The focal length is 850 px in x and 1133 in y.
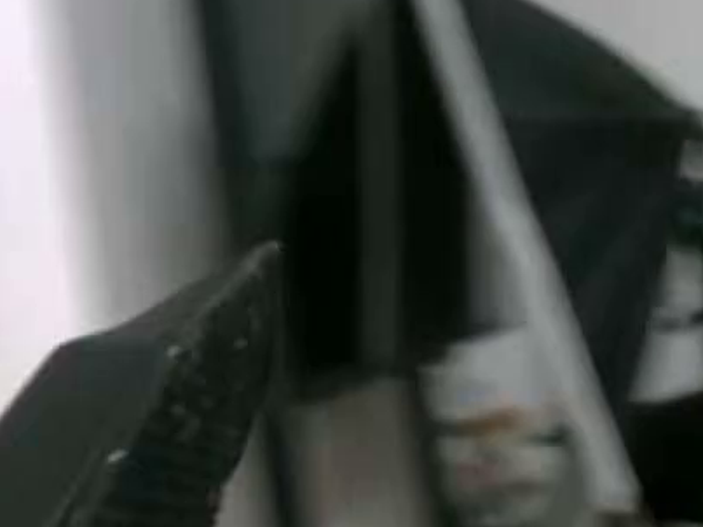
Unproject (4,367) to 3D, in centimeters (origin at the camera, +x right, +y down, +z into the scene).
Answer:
(-31.4, 7.3, 89.0)

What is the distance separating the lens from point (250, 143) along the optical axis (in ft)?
2.99

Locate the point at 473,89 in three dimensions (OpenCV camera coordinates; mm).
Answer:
(181, -188, 1220)

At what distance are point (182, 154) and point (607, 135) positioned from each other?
26.06 inches

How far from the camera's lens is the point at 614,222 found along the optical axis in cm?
128.1

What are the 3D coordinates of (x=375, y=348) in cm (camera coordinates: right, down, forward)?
(3.6, 7.8, 104.7)

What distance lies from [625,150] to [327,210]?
0.54 metres

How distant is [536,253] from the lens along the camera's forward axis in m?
1.22

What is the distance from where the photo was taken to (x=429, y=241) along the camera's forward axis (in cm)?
119.7

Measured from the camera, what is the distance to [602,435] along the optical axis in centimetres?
117.1

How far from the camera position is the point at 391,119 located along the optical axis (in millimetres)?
1163

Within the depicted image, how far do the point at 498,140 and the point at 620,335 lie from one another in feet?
0.97

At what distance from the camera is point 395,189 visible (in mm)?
1144

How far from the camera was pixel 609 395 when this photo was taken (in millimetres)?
1236

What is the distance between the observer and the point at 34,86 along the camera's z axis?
0.87 m
